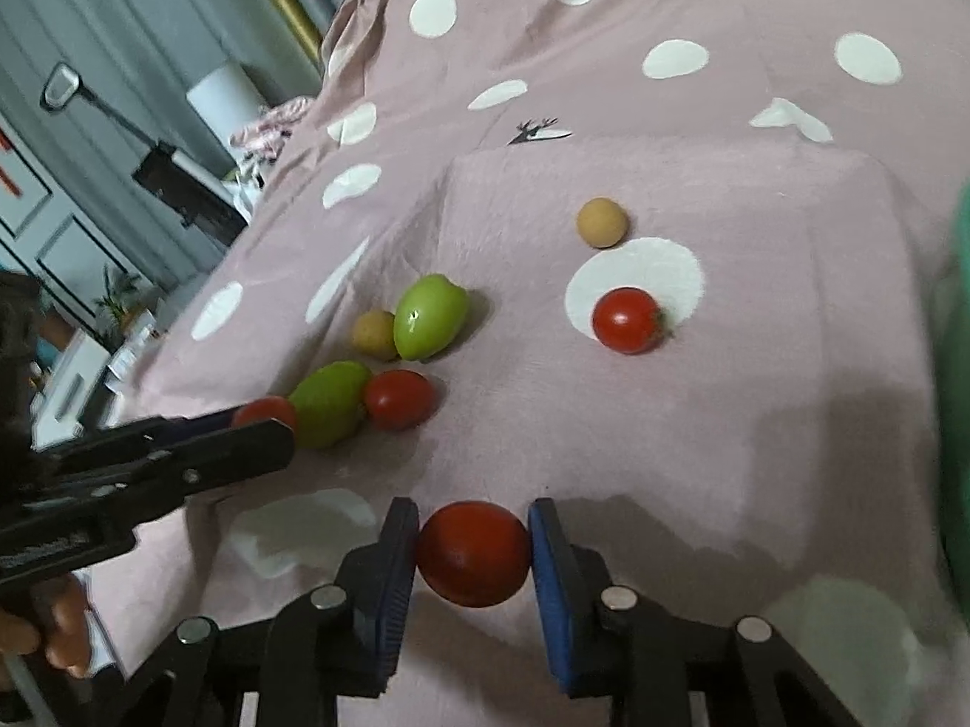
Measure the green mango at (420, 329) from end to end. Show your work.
True span ~ 4.4 cm
Edges: (403, 357), (451, 282)
Apparent span = sqrt((451 - 403)**2 + (357 - 282)**2) = 89 px
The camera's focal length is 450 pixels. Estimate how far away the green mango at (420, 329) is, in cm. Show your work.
Distance from the camera = focal length * true span / apparent span = 450 * 4.4 / 89 = 22.2 cm
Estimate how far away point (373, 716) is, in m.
0.117
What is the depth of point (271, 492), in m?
0.211
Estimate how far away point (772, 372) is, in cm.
13.9
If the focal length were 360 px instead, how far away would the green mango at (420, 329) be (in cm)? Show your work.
Distance from the camera = focal length * true span / apparent span = 360 * 4.4 / 89 = 17.8 cm
